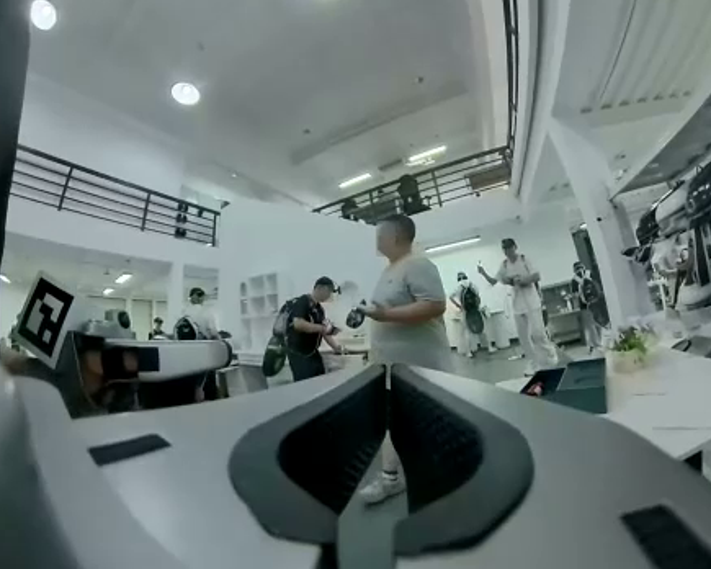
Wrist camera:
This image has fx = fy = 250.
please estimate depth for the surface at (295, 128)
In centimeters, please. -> 488.6
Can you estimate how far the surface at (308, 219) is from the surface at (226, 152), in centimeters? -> 368.7
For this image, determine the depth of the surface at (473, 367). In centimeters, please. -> 355.2
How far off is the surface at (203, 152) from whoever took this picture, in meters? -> 5.000
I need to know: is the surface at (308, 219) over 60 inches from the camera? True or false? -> true
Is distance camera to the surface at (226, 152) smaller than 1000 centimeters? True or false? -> true
